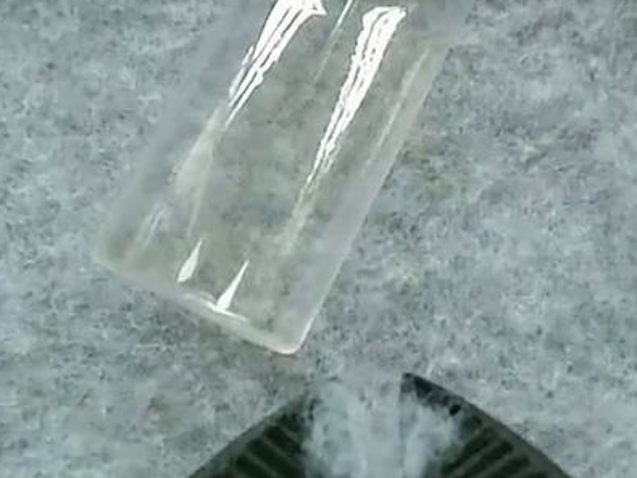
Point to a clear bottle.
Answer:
(297, 112)

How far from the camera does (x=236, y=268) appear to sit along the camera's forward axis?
0.16m

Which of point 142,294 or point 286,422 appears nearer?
point 286,422

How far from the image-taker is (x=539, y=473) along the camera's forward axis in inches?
3.91

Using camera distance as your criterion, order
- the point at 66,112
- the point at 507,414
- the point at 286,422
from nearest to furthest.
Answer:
the point at 286,422 < the point at 507,414 < the point at 66,112

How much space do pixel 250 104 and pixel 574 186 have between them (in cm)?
7.4

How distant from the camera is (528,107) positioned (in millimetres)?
160

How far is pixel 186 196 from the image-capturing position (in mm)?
166

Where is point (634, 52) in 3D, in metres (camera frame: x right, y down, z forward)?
(0.070, -0.042, 0.159)

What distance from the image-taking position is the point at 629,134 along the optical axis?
15.6 cm

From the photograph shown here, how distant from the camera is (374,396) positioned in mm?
152

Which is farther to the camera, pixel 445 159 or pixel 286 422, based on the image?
pixel 445 159

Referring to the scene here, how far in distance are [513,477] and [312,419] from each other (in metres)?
0.03

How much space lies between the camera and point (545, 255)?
0.503ft

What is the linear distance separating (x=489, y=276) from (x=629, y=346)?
33mm

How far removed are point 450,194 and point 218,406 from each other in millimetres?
68

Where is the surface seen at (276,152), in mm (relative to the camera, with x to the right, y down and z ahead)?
(-9, -19, 166)

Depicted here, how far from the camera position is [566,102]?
6.27 inches
